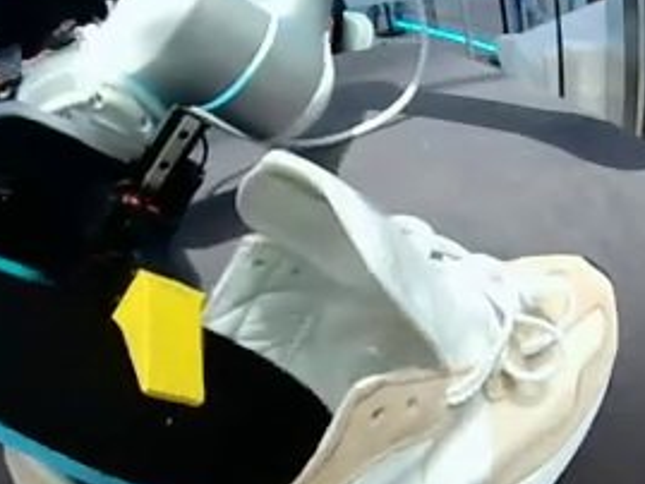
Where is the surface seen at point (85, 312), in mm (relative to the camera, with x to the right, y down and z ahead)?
(-73, 21, 144)

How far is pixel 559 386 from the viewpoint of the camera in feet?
0.61

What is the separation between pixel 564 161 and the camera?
46.6 cm

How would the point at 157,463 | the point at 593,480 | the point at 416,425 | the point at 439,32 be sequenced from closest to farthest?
the point at 157,463, the point at 416,425, the point at 593,480, the point at 439,32

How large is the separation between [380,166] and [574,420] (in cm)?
35.8

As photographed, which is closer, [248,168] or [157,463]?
[157,463]

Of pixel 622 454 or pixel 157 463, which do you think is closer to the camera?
pixel 157 463

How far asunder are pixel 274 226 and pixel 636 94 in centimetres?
195.5

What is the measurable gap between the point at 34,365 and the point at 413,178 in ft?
1.34

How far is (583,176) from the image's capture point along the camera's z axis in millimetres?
438

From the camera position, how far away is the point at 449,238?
383mm

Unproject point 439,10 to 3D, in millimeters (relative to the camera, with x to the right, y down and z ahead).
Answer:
(1163, -2215, 4402)

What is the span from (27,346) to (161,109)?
21.9 cm

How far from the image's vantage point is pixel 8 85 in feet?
6.13

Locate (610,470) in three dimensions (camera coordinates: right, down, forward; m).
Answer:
(0.145, 0.102, 0.200)

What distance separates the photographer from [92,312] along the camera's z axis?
0.480 ft

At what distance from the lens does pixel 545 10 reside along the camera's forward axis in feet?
8.25

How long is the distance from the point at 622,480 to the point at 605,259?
18.1 cm

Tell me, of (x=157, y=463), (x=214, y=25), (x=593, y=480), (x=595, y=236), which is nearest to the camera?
(x=157, y=463)

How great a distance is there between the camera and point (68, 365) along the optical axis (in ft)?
0.40

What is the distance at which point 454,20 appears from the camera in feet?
13.86

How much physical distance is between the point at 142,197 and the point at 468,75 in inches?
26.62

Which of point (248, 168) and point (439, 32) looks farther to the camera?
point (439, 32)
